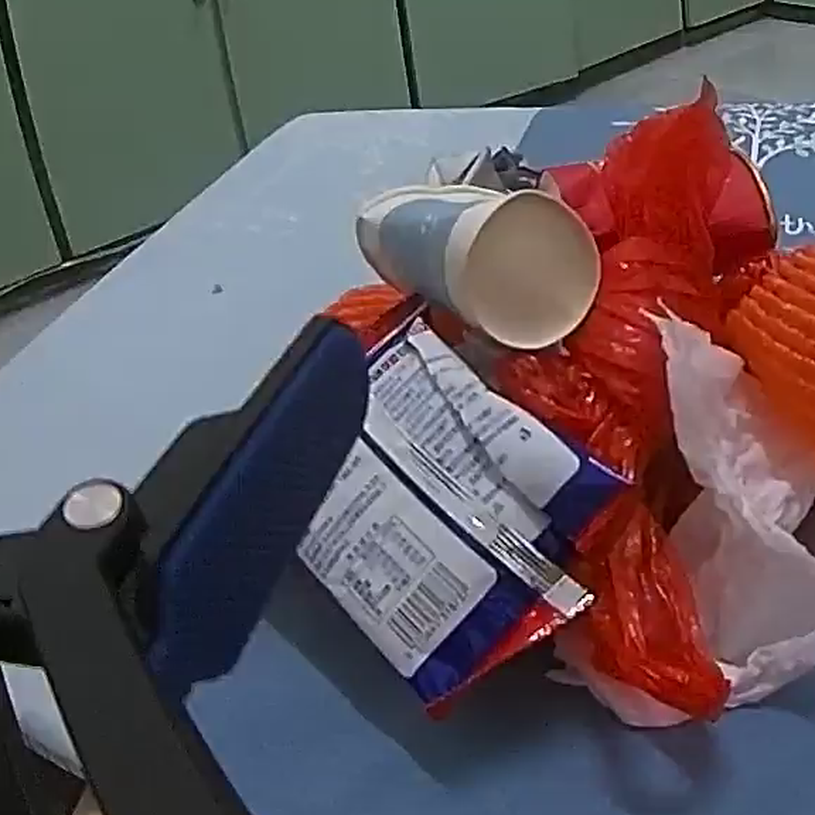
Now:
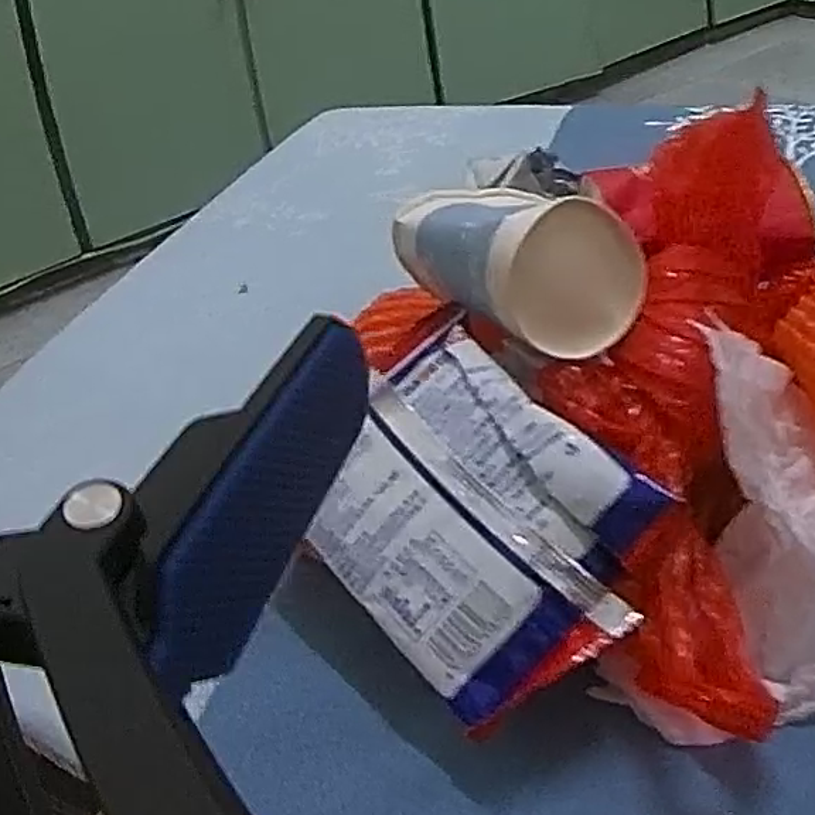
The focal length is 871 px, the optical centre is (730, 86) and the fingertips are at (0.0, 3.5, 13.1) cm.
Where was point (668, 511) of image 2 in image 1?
[621, 495]
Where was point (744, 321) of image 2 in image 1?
[696, 311]
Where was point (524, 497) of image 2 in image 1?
[480, 481]
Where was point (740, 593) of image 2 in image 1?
[695, 577]
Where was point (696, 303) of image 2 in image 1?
[649, 293]
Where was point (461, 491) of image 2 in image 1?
[420, 476]
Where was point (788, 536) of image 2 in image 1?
[739, 521]
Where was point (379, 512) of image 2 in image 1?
[343, 498]
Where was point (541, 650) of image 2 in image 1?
[498, 630]
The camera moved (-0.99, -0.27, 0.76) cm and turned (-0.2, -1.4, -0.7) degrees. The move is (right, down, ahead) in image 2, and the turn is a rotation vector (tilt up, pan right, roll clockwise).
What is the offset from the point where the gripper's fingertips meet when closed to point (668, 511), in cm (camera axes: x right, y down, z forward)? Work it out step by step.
In image 1: (621, 495)
Lens distortion: too large to triangulate
Depth: about 20.7 cm
Right of the camera: about -1.6 cm
Down from the camera: about 11.1 cm
Offset = (right, down, depth) - fingertips = (-1.6, 11.1, 20.7) - (0.0, 3.5, 13.1) = (-1.6, 7.6, 7.6) cm
Between the fingers? no
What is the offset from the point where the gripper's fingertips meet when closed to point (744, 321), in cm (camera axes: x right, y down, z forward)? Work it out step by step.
In image 1: (696, 311)
Lens distortion: too large to triangulate
Depth: about 27.7 cm
Right of the camera: about 0.5 cm
Down from the camera: about 7.7 cm
Offset = (right, down, depth) - fingertips = (0.5, 7.7, 27.7) - (0.0, 3.5, 13.1) = (0.5, 4.2, 14.6) cm
Between the fingers? no
